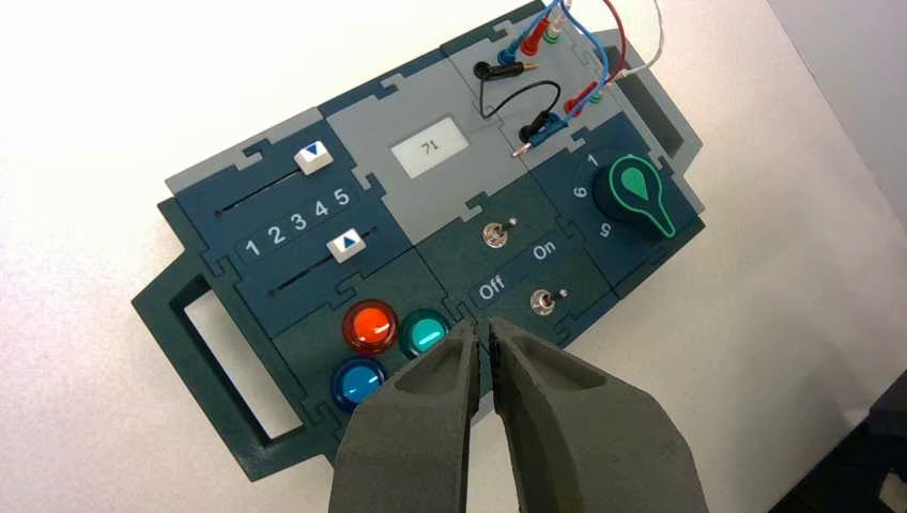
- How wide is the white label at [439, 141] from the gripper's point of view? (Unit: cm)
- 2.5 cm
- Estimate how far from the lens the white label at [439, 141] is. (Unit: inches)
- 12.4 in
